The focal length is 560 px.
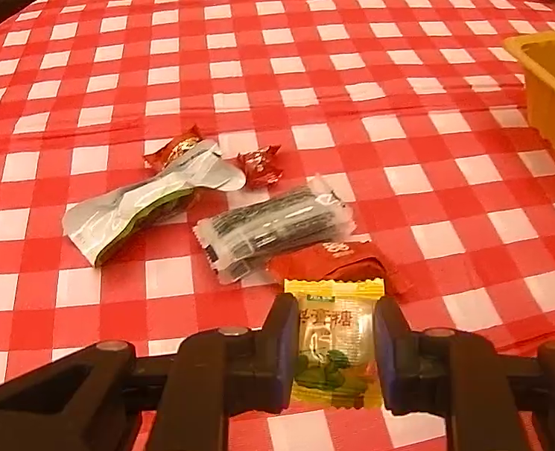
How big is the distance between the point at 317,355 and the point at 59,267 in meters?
0.23

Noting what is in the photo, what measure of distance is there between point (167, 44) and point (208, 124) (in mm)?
141

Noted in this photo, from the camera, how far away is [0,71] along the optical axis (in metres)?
0.48

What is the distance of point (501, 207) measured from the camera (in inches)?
13.84

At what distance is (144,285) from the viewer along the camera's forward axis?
31.2 centimetres

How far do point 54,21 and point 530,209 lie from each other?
0.50m

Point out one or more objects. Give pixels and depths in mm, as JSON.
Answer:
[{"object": "yellow candy", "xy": [333, 347], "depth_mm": 141}]

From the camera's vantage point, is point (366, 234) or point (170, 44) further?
point (170, 44)

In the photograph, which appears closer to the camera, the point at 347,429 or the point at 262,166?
the point at 347,429

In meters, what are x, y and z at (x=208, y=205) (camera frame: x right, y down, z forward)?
(-0.044, -0.013, 0.356)

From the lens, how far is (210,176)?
1.133 ft

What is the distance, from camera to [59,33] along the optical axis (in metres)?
0.52

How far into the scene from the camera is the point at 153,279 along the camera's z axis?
0.32m

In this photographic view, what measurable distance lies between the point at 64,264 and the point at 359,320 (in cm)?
23.4

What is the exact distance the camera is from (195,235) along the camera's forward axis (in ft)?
1.06

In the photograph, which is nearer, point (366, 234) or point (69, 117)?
point (366, 234)

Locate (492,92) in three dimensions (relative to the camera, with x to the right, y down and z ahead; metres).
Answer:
(0.184, -0.113, 0.442)

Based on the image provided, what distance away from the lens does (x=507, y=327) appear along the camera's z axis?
287 millimetres
